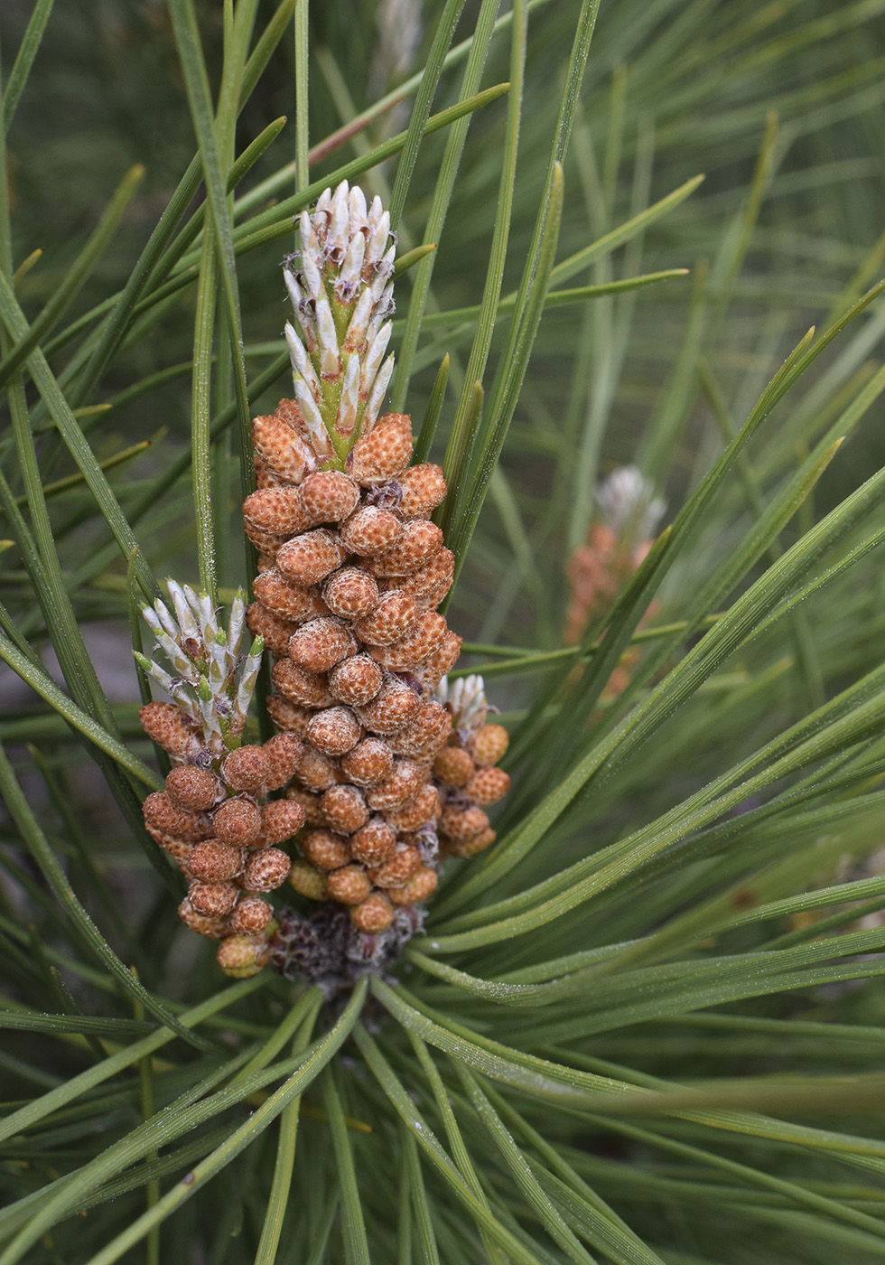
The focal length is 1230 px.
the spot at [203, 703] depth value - 12.3 centimeters.
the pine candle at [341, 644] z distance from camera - 12.5 centimeters.
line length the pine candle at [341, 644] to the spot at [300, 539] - 1.2 centimeters.
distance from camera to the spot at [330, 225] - 11.9 centimeters.
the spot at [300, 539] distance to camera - 12.1 centimeters.
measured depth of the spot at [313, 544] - 12.1 centimeters.
